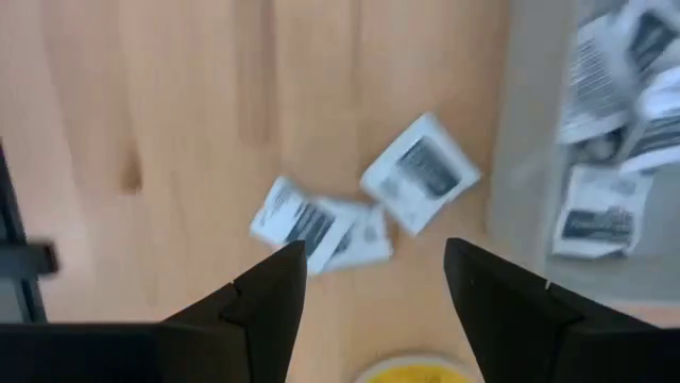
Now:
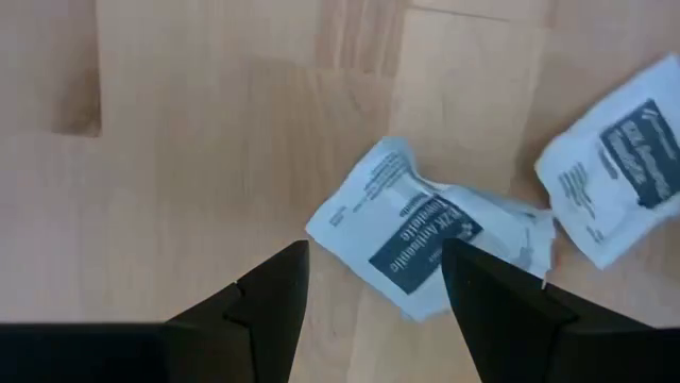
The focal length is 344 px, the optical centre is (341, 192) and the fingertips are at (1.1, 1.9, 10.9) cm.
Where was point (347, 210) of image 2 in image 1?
[266, 217]
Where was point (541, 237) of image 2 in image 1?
[375, 221]
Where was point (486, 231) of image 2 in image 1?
[342, 220]
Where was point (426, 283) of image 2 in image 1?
[314, 254]
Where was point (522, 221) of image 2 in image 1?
[362, 213]
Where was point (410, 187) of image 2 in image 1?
[295, 202]
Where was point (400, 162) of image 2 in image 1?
[283, 188]
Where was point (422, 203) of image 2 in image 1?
[304, 209]
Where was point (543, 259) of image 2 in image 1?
[379, 234]
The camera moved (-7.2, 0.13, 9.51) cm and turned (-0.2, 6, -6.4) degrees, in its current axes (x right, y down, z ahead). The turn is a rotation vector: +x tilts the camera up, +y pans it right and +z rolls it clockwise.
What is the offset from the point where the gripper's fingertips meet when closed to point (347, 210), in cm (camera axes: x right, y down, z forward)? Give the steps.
Same point in image 1: (266, 217)
Lens distortion: small
Without the rotation = (266, 217) rotated by (0.2, -6, 6.4) degrees = (225, 206)
Shift in x = 225 - 347 = -122 px
Pixels from centre = 225 - 341 = -116 px
Depth = (focal length · move right - pixels from centre · move ahead) / shift = (344 · (-7.2) - (-116) · 9.51) / (-122) = (-2476.8 - (-1103.16)) / (-122) = -1373.64 / (-122) = 11.3 cm
Right of the camera = (x - centre x) · depth / focal length = (347 - 341) · 11.3 / 344 = 0.2 cm
Down from the camera = (y - centre y) · depth / focal length = (210 - 192) · 11.3 / 344 = 0.6 cm
From the fingertips = (right, down, depth) - fingertips = (0.2, 0.6, 11.3) - (1.1, 1.9, 10.9) = (-0.9, -1.3, 0.4) cm
If I closed now, would that point be between the fingertips? maybe
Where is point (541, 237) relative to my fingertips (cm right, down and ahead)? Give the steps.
Same point in image 1: (375, 221)
Lens distortion: small
Without the rotation = (375, 221) rotated by (0.2, -6, 6.4) degrees = (336, 221)
Shift in x = 336 - 541 = -205 px
Pixels from centre = 336 - 341 = -5 px
Depth = (focal length · move right - pixels from centre · move ahead) / shift = (344 · (-7.2) - (-5) · 9.51) / (-205) = (-2476.8 - (-47.55)) / (-205) = -2429.25 / (-205) = 11.8 cm
Right of the camera = (x - centre x) · depth / focal length = (541 - 341) · 11.8 / 344 = 6.9 cm
Down from the camera = (y - centre y) · depth / focal length = (237 - 192) · 11.8 / 344 = 1.5 cm
From the fingertips = (right, down, depth) - fingertips = (6.9, 1.5, 11.8) - (1.1, 1.9, 10.9) = (5.8, -0.4, 0.9) cm
If I closed now, would that point be between the fingertips? no
